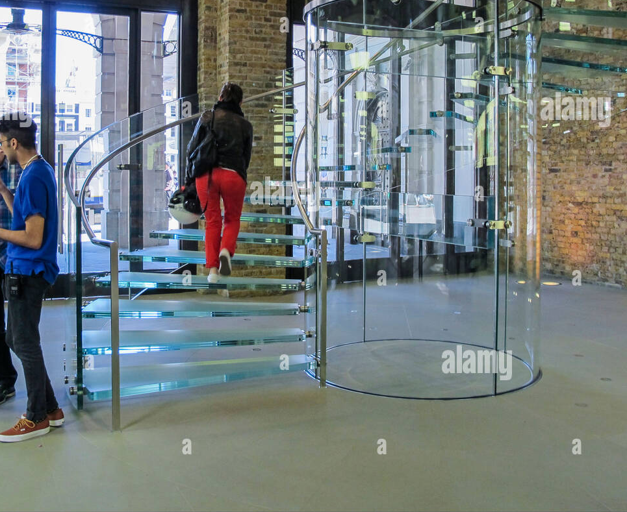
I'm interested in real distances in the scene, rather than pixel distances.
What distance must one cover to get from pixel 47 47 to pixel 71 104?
60cm

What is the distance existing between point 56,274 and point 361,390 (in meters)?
1.87

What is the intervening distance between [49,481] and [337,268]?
7.95 feet

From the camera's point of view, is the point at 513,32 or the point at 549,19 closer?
the point at 513,32

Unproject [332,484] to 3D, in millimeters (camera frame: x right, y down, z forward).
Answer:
(74, 918, 2970)

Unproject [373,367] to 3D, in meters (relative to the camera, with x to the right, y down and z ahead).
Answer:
(0.39, 0.73, 4.81)

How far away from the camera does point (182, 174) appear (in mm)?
5081

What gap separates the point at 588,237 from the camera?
28.5 ft

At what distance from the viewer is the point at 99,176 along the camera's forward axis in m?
4.53

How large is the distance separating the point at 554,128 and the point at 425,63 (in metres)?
4.56

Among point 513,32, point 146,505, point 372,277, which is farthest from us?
point 372,277

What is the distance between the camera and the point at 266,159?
5534mm

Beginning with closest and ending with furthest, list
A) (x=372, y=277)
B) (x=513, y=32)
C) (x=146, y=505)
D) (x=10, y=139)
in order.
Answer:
1. (x=146, y=505)
2. (x=10, y=139)
3. (x=513, y=32)
4. (x=372, y=277)

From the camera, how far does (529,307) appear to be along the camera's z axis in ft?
15.1

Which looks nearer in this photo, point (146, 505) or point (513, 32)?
point (146, 505)

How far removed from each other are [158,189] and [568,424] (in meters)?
3.04

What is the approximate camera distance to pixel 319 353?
178 inches

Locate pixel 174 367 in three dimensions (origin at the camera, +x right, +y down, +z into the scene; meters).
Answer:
(-0.82, 0.65, 4.27)

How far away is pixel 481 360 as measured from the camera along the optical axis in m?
5.04

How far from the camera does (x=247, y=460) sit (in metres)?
3.23

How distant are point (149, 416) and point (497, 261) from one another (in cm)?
218

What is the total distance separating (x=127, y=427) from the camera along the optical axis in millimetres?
3663

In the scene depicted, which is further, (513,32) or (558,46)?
(558,46)
